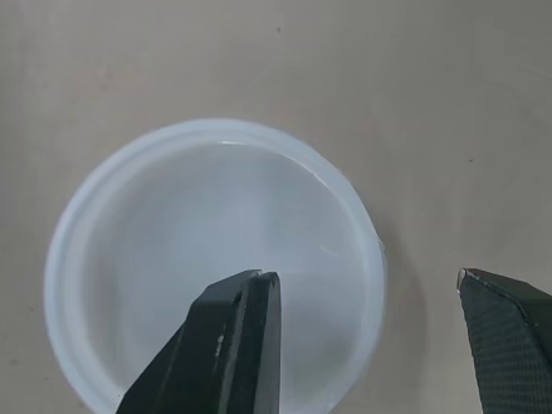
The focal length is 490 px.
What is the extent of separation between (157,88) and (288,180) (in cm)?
3.4

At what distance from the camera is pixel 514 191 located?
9.7cm

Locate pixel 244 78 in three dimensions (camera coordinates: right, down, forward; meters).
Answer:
(-0.006, -0.027, 0.106)

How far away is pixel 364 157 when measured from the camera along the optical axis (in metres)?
0.101

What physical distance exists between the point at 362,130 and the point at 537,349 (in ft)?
0.179

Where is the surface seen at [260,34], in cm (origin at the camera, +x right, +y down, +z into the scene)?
(-0.3, -3.7, 10.8)

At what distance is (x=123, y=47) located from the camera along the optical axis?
0.112 metres

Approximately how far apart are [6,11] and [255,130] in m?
0.065

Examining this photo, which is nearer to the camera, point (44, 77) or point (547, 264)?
point (547, 264)

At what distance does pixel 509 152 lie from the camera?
0.099 metres

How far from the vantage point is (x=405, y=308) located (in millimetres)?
94

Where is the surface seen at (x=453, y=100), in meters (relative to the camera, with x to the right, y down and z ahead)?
(0.037, -0.023, 0.102)

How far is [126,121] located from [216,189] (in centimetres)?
2.4

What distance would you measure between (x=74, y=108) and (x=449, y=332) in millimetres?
91

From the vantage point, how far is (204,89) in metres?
0.106

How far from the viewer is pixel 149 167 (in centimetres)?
10.6

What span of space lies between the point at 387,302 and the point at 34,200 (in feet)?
0.250

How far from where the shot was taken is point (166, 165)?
0.106m

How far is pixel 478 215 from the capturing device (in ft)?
0.318

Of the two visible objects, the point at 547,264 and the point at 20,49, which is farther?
the point at 20,49
